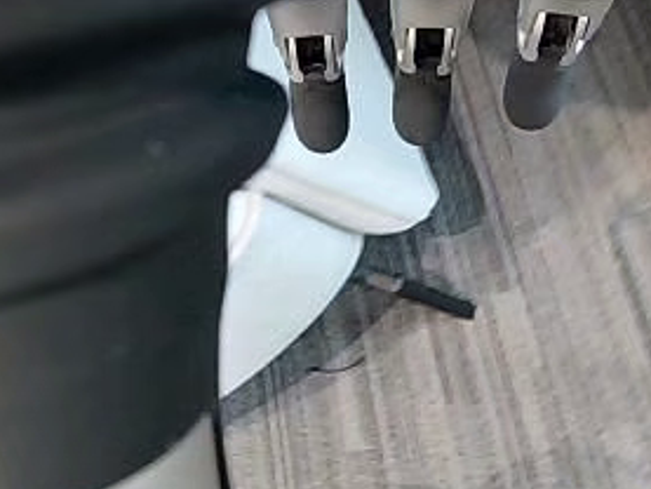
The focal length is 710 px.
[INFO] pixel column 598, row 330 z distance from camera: 600 millimeters
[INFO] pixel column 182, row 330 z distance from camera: 68 millimeters
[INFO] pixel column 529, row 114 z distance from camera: 164 millimeters
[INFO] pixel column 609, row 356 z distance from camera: 590 millimeters
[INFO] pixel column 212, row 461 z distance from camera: 80 millimeters
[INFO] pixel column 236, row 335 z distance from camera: 522 millimeters
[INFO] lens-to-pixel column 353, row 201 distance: 484 millimeters
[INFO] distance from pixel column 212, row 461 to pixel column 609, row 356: 572 millimeters
